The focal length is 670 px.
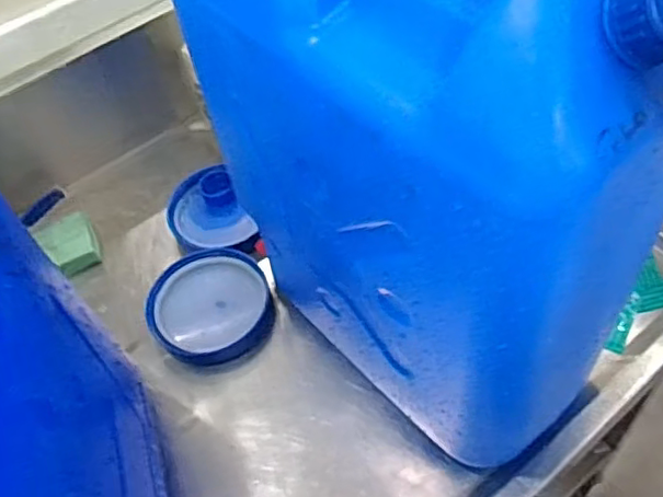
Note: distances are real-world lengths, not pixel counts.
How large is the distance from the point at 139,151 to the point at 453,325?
1.822ft

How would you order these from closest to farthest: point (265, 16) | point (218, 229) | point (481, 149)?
point (481, 149), point (265, 16), point (218, 229)

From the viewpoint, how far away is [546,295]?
35.0 cm

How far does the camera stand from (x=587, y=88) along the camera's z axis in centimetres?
26.4

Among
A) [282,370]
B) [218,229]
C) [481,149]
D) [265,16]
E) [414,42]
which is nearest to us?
[481,149]

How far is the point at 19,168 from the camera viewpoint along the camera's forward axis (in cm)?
76.6

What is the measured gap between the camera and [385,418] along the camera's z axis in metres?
0.59

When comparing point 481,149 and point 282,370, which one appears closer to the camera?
point 481,149

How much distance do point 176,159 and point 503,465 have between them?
51.4 cm

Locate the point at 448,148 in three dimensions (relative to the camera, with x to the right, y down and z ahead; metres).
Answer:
(0.051, -0.044, 0.289)

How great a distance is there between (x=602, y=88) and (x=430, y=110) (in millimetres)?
75

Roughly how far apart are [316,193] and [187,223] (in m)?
0.36

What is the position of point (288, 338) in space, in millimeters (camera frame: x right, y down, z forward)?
(-42, 88, 654)

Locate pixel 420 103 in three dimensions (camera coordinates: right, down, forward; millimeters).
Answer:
(41, -67, 308)

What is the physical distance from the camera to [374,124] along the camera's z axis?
12.87 inches

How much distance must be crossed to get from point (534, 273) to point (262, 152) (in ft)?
0.69

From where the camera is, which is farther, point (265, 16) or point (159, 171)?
point (159, 171)

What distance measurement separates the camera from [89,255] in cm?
73.0

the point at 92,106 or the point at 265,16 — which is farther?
the point at 92,106

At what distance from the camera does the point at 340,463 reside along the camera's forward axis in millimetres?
576

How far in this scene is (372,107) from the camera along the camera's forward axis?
12.96 inches

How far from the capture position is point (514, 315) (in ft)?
1.22

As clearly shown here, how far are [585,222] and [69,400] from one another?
11.59 inches
